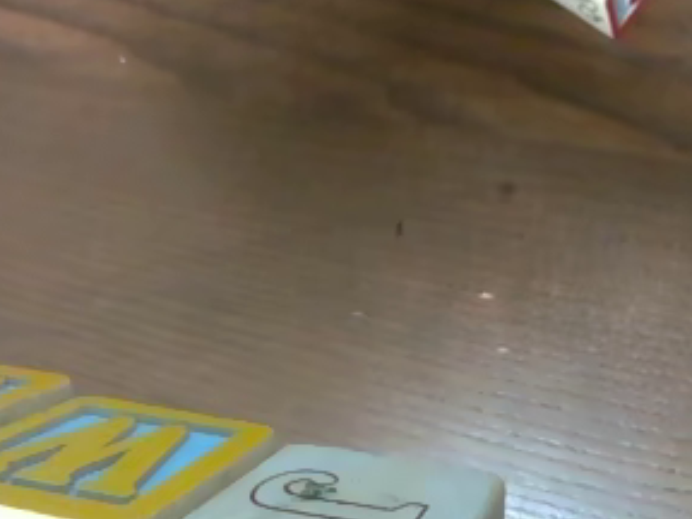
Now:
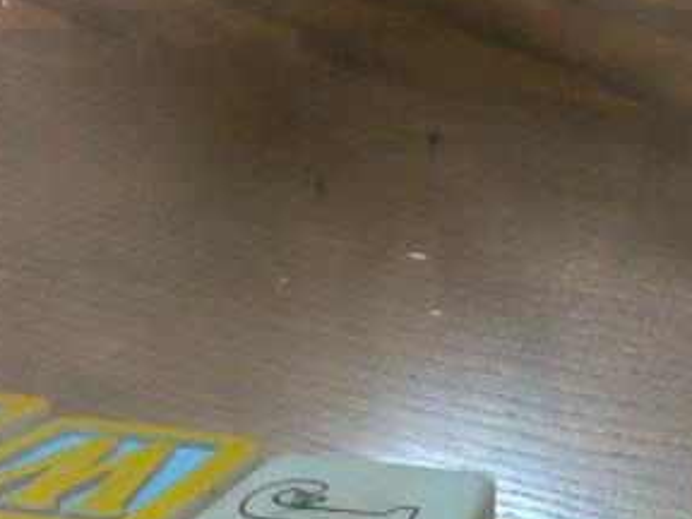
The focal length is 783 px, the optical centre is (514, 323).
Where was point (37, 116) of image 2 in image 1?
[143, 160]
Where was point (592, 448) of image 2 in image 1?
[647, 482]
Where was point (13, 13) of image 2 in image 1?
[128, 68]
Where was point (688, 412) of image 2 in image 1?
out of view
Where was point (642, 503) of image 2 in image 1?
out of view
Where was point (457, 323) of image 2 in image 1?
[522, 359]
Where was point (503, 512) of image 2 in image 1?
out of view
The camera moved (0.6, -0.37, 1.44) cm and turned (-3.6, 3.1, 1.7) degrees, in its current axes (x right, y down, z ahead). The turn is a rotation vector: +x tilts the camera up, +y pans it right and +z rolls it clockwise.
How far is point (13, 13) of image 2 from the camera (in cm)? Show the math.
Match in image 1: (128, 68)
Lens distortion: too large to triangulate
Depth by eye ~ 25.4 cm
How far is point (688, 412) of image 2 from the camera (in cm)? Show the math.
Match in image 1: out of view, so can't triangulate
Depth by eye ~ 21.9 cm
